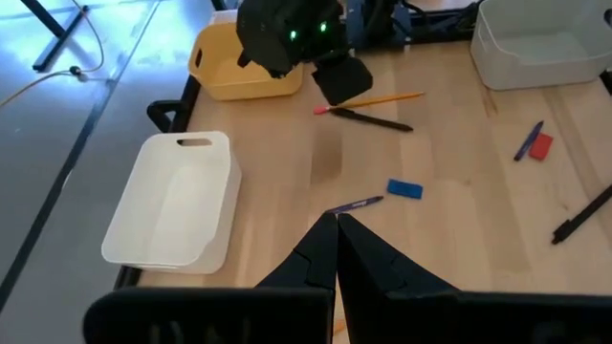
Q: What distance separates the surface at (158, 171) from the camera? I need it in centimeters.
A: Approximately 48.8 centimeters.
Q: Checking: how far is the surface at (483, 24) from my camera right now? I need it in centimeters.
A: Approximately 50.4 centimeters.
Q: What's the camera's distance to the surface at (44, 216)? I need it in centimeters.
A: Approximately 154.1 centimeters.
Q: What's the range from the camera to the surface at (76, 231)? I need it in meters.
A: Approximately 1.469 meters.
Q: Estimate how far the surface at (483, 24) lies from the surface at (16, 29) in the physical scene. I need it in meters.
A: Approximately 3.516 meters.
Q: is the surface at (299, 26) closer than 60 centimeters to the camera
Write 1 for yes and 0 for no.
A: 1
